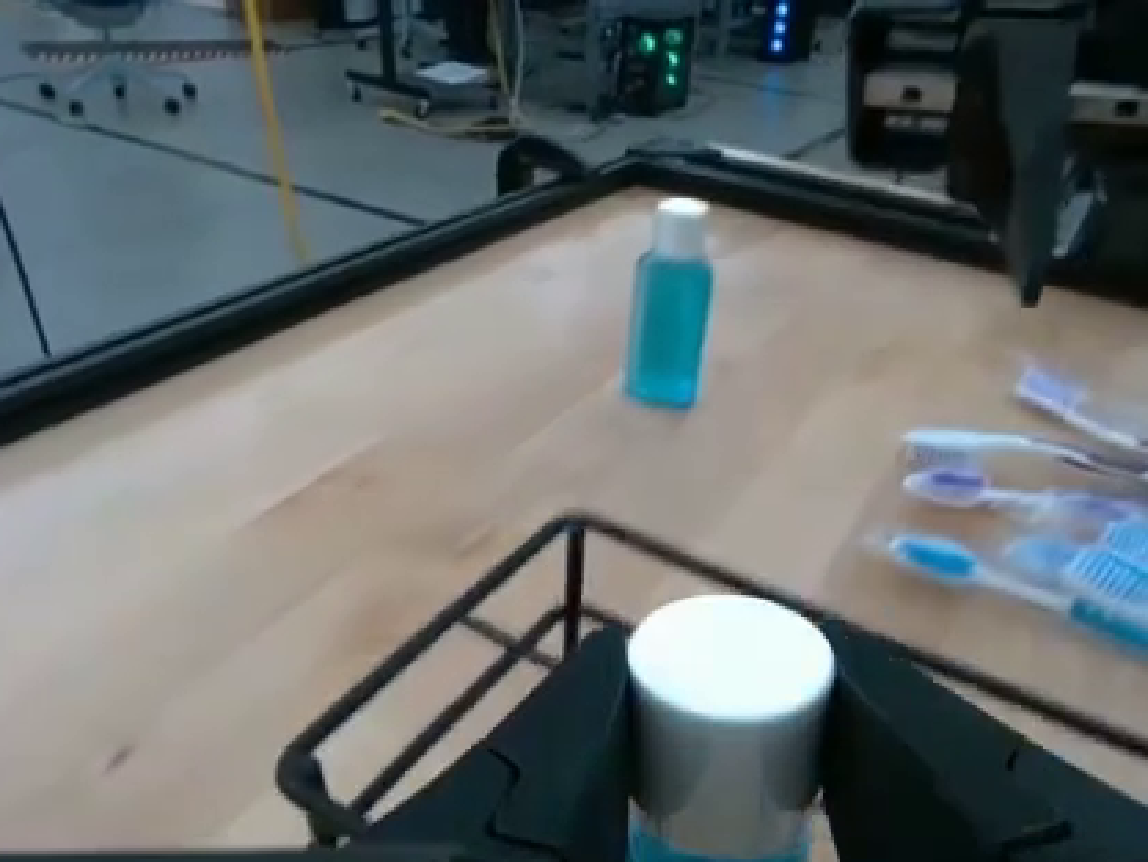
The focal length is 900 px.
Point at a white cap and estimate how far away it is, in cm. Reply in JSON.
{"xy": [725, 656], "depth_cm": 9.6}
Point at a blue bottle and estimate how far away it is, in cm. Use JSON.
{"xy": [670, 304], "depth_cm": 39.1}
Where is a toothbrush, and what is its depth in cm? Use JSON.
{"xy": [951, 486], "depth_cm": 35.9}
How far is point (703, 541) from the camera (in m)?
0.334
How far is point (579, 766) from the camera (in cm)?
7.0
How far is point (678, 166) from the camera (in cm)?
71.1
